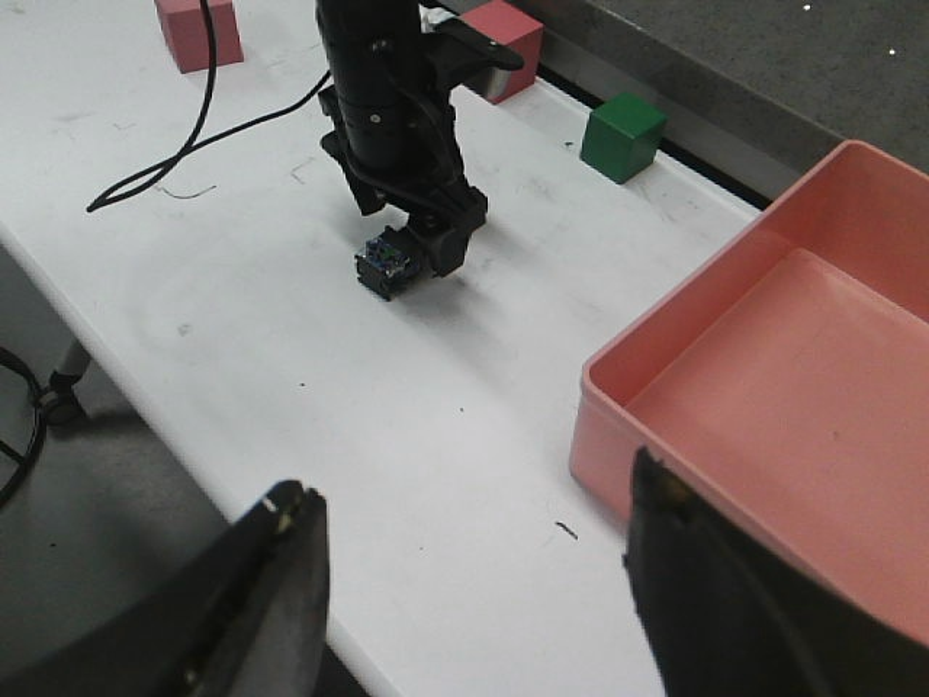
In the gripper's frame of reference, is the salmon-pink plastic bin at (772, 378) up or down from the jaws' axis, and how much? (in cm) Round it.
14 cm down
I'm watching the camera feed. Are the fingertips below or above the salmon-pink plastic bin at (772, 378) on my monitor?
below
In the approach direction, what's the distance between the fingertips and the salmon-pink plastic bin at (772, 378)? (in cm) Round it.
36 cm
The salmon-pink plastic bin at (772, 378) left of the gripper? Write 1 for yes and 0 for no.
0
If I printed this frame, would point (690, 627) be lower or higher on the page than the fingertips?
lower
